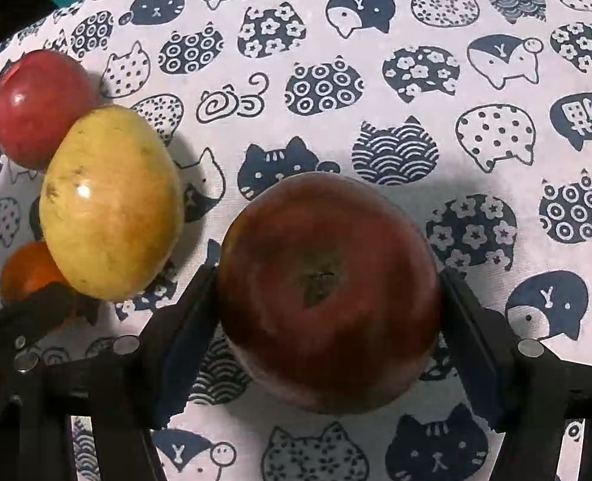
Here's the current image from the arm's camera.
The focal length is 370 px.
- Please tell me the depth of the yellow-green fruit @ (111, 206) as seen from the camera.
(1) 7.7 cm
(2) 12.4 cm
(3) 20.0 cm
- 2
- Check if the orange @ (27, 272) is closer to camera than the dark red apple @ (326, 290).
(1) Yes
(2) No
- 2
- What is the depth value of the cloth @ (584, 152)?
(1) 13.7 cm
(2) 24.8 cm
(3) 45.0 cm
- 1
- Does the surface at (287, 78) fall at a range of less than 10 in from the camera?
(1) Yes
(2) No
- 1
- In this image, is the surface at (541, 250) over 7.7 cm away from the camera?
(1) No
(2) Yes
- 2
